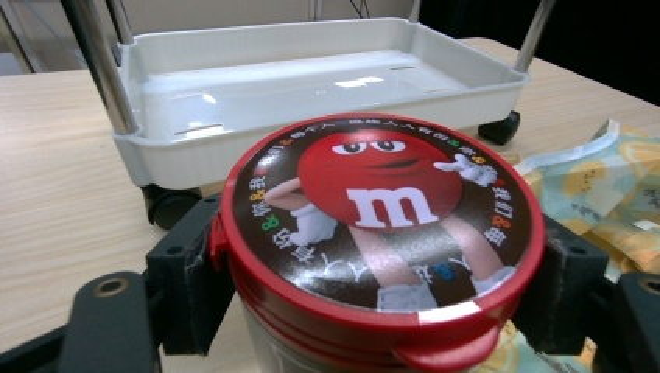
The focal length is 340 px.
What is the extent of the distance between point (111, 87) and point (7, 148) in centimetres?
20.4

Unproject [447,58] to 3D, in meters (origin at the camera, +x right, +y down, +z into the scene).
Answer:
(0.130, -0.142, 0.372)

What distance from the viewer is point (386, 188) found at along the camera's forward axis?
0.250ft

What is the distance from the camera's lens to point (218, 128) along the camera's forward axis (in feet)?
0.869

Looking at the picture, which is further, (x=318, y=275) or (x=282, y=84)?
(x=282, y=84)

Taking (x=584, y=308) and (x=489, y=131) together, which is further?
(x=489, y=131)

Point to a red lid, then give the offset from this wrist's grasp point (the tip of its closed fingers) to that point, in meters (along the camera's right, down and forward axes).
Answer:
(380, 210), offset (0.001, -0.002, -0.043)

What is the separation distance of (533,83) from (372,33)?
0.872ft

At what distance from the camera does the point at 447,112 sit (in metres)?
0.263

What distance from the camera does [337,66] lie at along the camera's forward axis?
385 mm

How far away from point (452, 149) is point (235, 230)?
0.059 m

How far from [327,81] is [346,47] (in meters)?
0.085

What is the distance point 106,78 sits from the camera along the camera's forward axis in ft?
0.543

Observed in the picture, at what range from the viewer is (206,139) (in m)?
0.191

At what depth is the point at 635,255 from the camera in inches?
8.19

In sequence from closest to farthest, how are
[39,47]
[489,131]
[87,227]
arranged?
[87,227] < [489,131] < [39,47]

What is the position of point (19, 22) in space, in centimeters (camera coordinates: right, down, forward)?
(-105.0, -55.6, 113.8)

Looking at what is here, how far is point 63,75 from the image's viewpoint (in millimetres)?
408
